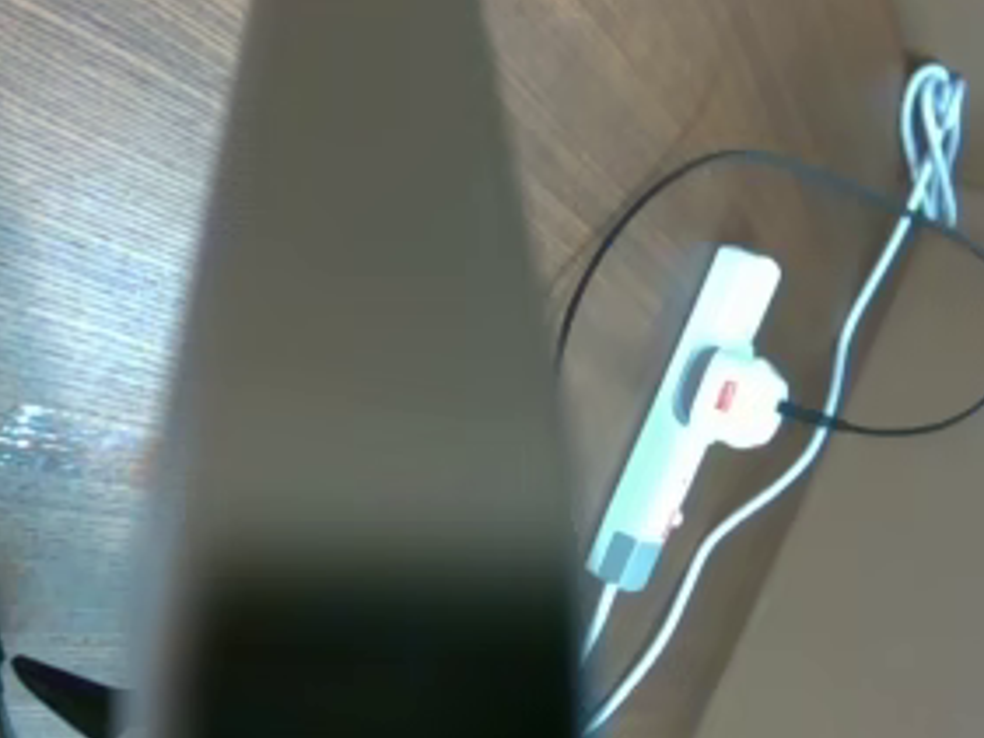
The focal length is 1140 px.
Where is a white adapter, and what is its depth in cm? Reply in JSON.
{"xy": [716, 407], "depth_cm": 61.6}
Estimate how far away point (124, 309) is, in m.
0.320
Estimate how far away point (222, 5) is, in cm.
30.7
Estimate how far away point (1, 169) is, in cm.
27.5
